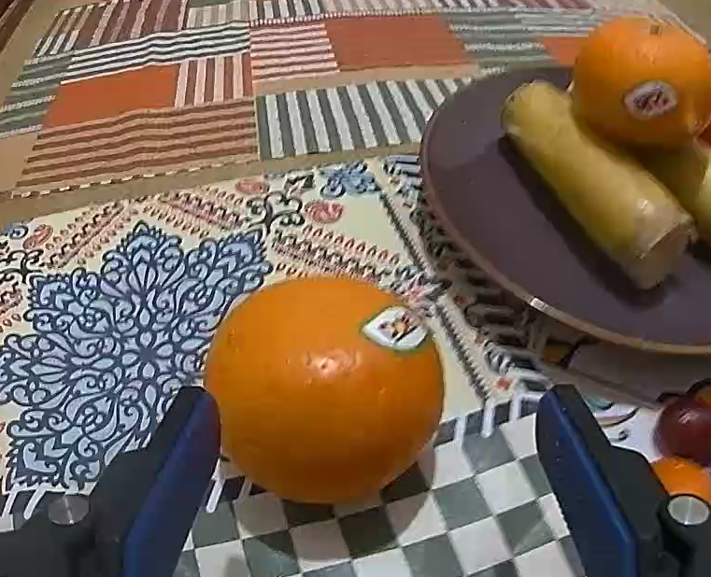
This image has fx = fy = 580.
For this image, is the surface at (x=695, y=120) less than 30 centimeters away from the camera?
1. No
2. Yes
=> 2. Yes
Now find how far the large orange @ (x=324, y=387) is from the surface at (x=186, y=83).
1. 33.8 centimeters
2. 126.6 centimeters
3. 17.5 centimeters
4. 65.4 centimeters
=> 4. 65.4 centimeters
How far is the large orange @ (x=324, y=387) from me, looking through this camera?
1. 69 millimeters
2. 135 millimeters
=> 2. 135 millimeters
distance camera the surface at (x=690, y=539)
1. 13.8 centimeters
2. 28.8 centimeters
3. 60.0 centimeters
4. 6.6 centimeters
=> 4. 6.6 centimeters
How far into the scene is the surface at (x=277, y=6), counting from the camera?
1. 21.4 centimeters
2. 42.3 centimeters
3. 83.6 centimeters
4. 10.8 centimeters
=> 3. 83.6 centimeters
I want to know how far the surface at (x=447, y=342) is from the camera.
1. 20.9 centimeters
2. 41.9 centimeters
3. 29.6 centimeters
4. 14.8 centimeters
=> 1. 20.9 centimeters
